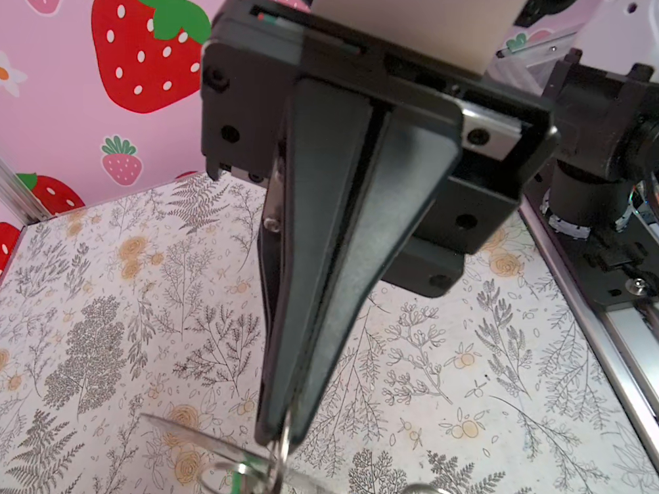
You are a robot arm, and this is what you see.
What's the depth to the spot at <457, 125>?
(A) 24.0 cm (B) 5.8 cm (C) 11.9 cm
(C) 11.9 cm
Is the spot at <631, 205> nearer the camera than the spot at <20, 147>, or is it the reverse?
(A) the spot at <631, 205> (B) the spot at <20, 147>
(A) the spot at <631, 205>
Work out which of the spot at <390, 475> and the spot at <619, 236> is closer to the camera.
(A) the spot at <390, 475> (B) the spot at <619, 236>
(A) the spot at <390, 475>
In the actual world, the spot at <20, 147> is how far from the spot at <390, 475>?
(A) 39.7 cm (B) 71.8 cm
(B) 71.8 cm
